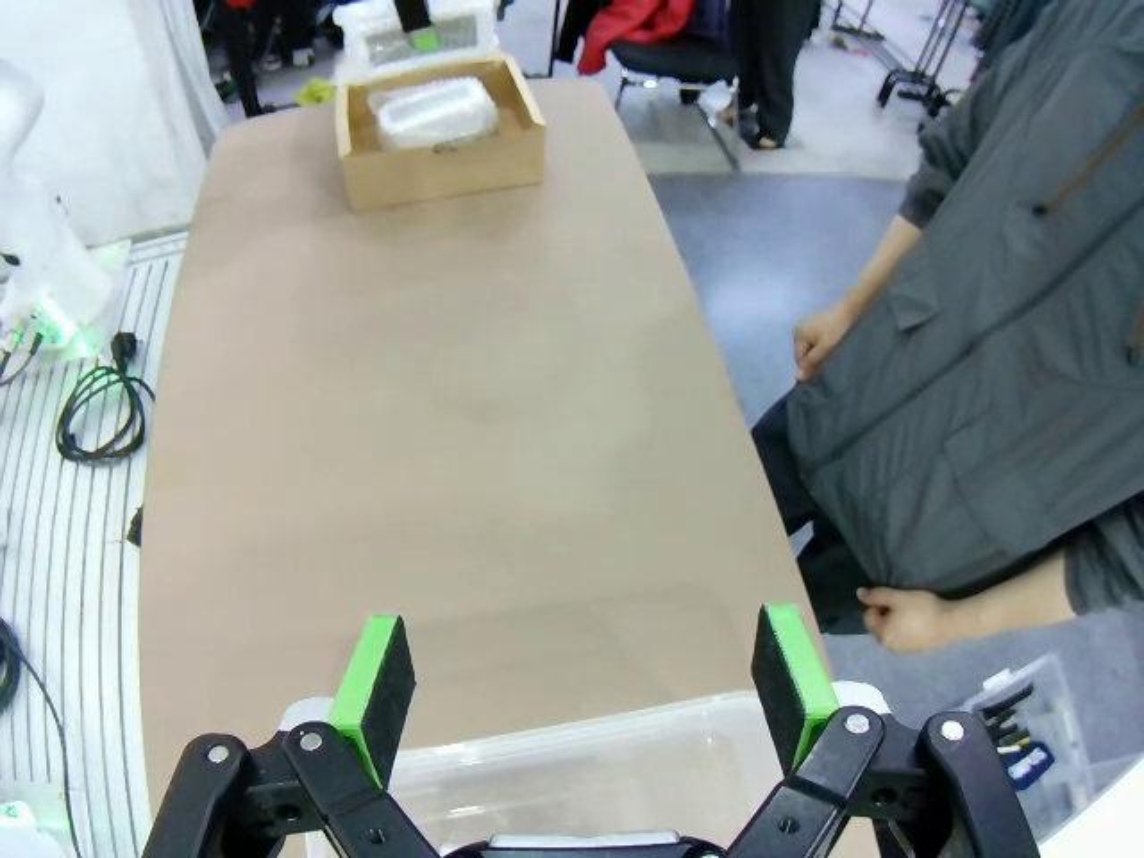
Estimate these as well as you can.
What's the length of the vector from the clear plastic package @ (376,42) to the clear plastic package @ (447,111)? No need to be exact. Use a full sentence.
The clear plastic package @ (376,42) and the clear plastic package @ (447,111) are 22 cm apart.

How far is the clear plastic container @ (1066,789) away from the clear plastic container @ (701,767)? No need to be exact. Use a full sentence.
The clear plastic container @ (1066,789) and the clear plastic container @ (701,767) are 160 cm apart.

